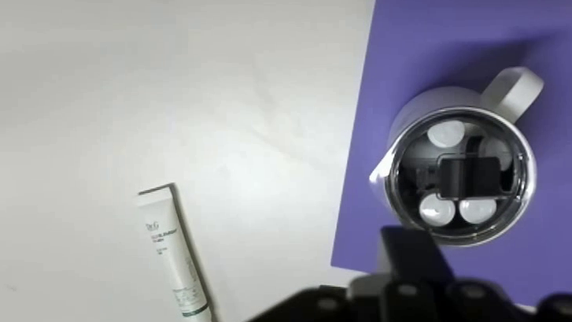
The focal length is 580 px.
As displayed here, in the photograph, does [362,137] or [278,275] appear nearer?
[362,137]

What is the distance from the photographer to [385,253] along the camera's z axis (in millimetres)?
153

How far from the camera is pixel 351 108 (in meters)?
0.429

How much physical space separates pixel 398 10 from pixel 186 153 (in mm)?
194

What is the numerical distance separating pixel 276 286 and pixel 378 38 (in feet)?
0.703

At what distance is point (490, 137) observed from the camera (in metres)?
0.326

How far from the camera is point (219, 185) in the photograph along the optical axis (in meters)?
0.464

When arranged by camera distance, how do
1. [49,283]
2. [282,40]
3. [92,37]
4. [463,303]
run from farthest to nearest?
[49,283]
[92,37]
[282,40]
[463,303]

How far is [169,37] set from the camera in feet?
1.451

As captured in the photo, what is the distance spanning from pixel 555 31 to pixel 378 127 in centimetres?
13.5

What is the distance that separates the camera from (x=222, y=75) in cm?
44.2

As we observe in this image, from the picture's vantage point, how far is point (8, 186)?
19.76 inches

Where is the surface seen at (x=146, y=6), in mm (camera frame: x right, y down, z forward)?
(-103, -113, 440)

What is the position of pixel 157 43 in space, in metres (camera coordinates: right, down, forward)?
(-0.096, -0.088, 0.445)

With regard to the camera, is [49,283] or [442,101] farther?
[49,283]

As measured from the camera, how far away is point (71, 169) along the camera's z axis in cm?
48.6

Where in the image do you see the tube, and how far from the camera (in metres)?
(174, 258), 0.470 metres

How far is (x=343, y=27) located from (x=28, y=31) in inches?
9.62
